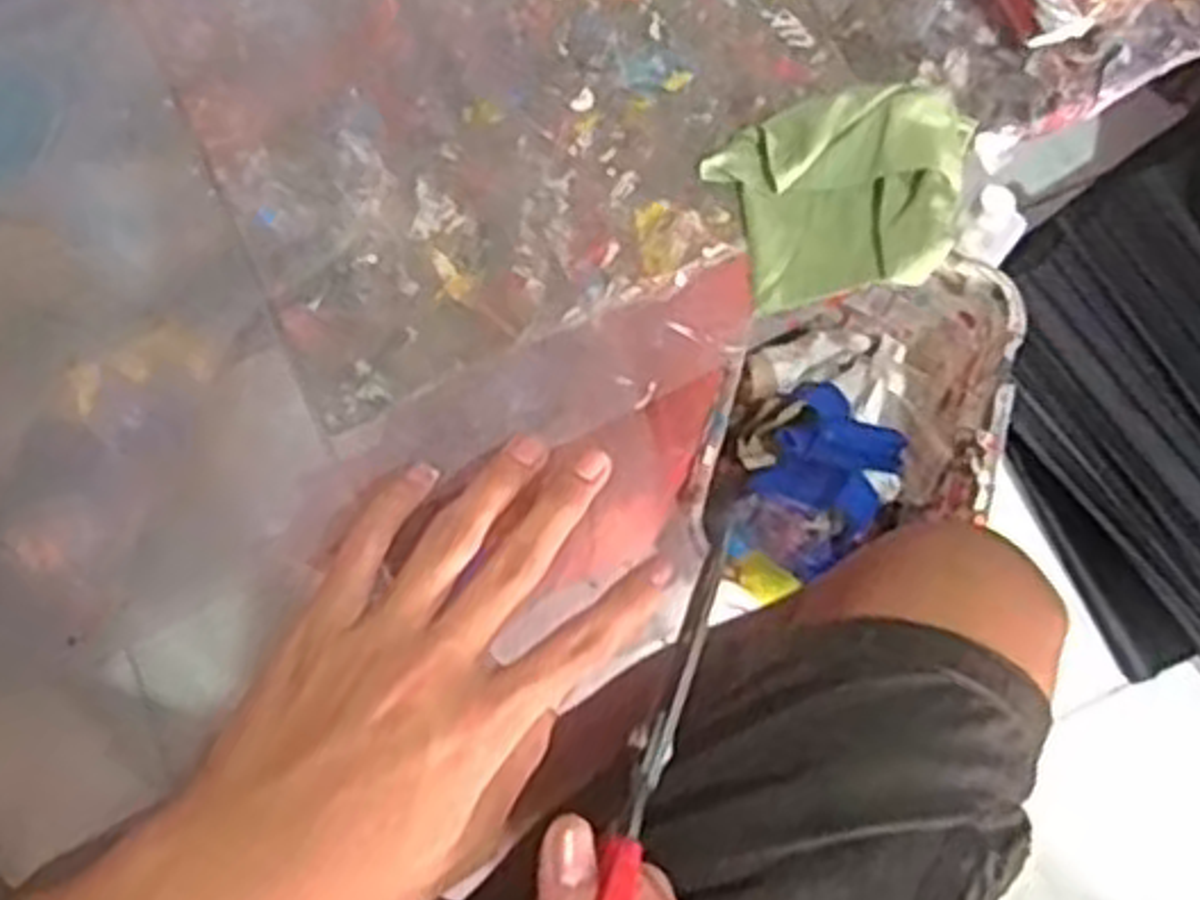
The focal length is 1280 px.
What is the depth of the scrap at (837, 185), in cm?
47.3
